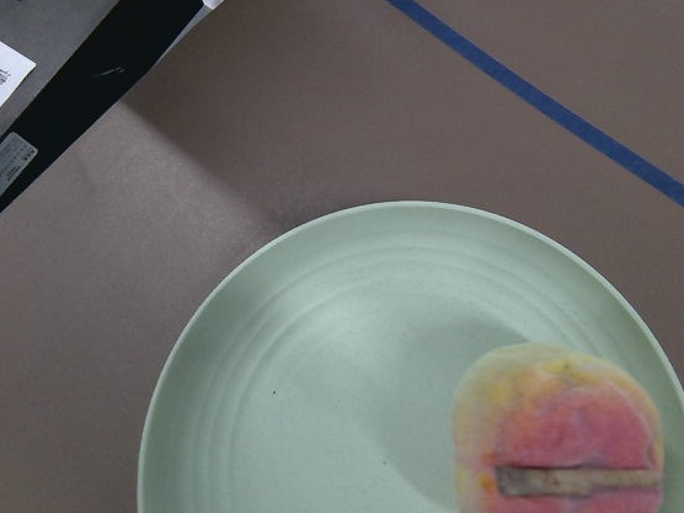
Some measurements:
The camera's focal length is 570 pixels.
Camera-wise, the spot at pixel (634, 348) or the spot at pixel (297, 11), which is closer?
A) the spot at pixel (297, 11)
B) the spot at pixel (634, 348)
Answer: B
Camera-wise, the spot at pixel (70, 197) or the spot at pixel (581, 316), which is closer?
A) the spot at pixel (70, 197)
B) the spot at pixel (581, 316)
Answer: B
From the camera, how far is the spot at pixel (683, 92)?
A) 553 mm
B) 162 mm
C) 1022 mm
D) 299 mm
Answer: D
